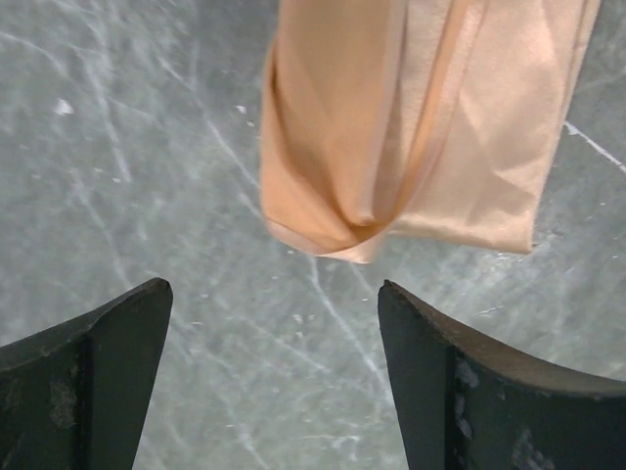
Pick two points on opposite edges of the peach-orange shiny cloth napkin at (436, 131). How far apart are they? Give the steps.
True size ≈ 15.1 cm
Endpoints: (261, 131), (559, 131)
Size in the image = 559 - 261 = 298 px
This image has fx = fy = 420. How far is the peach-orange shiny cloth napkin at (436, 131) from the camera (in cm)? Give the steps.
Depth = focal length × true size / size in the image = 420 × 15.1 / 298 = 21.3 cm
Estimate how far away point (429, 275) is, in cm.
26.0
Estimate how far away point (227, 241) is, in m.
0.29
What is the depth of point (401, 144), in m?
0.24
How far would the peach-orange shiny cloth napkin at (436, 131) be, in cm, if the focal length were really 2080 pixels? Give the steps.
Depth = focal length × true size / size in the image = 2080 × 15.1 / 298 = 105.4 cm
